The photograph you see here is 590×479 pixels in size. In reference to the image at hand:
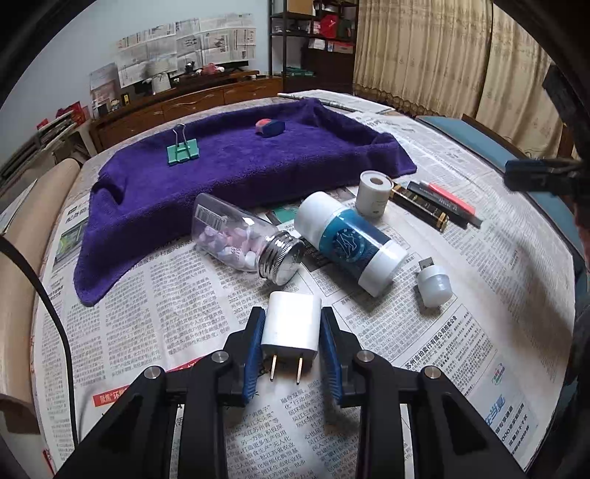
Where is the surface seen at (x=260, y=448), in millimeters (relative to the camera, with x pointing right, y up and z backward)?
(-16, -97, -83)

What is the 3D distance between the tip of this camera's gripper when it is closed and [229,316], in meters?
0.04

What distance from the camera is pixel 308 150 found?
258mm

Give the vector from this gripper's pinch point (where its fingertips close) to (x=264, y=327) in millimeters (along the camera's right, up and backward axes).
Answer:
(-12, 2, 30)

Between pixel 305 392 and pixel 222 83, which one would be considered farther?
pixel 222 83

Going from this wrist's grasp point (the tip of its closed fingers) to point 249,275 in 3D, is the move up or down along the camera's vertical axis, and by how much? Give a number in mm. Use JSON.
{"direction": "up", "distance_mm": 22}

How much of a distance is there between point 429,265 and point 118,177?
1.066 ft

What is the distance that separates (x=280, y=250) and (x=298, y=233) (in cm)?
5.1

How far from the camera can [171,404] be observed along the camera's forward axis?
6.0 centimetres

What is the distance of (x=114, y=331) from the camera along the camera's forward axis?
0.12 meters

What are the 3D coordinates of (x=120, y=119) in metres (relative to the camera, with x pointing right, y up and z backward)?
(-1.403, 1.121, -1.197)

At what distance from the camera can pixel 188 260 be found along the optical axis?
0.513ft

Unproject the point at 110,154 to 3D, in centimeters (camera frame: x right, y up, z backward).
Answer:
(-38.5, 21.7, -32.9)

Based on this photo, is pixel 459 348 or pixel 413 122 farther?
pixel 413 122

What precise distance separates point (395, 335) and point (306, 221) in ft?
0.30

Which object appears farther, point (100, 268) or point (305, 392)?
point (100, 268)

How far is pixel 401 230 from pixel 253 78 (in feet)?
7.57

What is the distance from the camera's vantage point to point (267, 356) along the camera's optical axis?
114mm

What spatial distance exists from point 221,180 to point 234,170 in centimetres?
7.9

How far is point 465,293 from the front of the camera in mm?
139

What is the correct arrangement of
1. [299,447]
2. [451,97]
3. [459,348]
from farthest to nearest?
[451,97] → [459,348] → [299,447]

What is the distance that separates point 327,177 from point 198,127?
0.737 feet

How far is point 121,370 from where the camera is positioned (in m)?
0.10

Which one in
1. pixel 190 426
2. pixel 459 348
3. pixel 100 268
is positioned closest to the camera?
pixel 190 426

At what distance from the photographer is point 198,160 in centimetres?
24.8

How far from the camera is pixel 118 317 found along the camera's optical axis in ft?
0.41

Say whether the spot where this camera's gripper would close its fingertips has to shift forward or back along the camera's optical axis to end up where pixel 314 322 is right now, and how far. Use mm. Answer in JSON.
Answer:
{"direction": "back", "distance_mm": 28}
